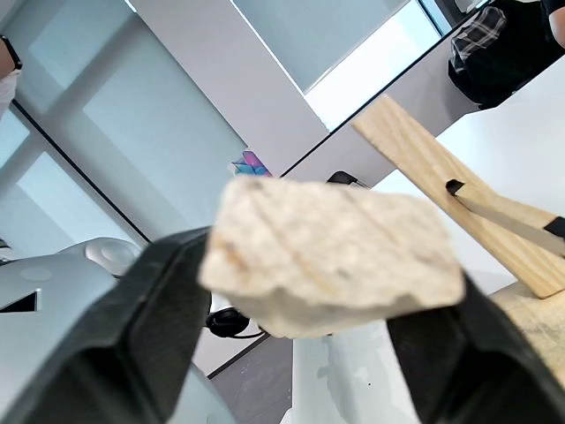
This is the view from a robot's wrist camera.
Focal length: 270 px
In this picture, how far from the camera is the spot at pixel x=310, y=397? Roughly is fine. Approximately 34 centimeters
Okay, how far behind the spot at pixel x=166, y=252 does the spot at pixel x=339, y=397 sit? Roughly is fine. Approximately 25 centimeters
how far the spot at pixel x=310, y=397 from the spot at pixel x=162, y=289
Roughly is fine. Approximately 35 centimeters
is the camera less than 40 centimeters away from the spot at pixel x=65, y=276 Yep
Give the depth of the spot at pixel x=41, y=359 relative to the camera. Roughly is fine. Approximately 18 centimeters
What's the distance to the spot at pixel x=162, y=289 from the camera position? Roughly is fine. Approximately 6 centimeters
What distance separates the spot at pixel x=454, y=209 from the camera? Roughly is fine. Approximately 22 centimeters
